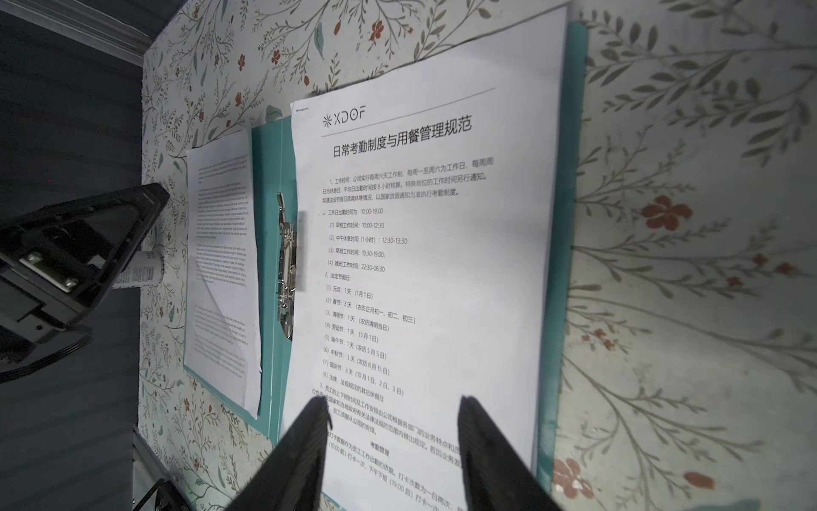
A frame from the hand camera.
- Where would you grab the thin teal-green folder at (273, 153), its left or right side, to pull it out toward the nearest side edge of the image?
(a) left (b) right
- (a) left
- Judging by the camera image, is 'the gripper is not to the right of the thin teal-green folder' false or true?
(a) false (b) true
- (a) false
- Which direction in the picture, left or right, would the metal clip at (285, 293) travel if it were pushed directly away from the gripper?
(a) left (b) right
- (a) left
